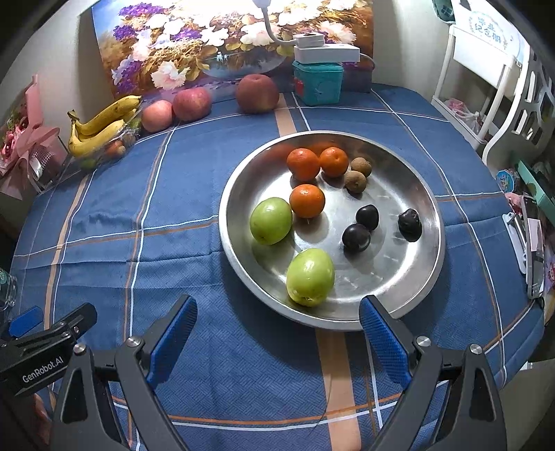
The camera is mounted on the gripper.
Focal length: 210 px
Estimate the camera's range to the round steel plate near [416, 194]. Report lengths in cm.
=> about 20.7 cm
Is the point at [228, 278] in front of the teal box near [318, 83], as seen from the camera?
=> yes
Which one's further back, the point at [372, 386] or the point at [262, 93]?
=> the point at [262, 93]
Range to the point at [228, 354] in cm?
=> about 16.5 cm
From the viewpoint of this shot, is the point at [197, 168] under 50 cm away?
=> yes
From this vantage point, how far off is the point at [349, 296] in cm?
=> about 18.2 cm
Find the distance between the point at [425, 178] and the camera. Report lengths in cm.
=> about 24.3 cm
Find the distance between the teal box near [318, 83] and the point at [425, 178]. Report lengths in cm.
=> about 23.8 cm
